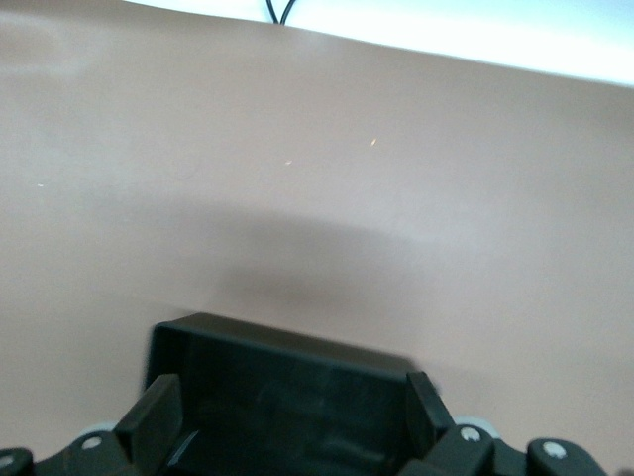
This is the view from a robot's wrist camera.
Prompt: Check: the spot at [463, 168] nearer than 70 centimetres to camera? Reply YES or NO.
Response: YES

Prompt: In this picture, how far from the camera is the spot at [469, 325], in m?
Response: about 0.489 metres

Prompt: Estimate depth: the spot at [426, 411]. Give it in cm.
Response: about 11.8 centimetres

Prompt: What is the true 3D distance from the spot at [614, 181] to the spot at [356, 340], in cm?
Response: about 37.6 centimetres

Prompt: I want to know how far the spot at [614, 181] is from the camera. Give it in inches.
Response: about 18.3 inches

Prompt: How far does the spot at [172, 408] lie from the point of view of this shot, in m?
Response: about 0.142 metres

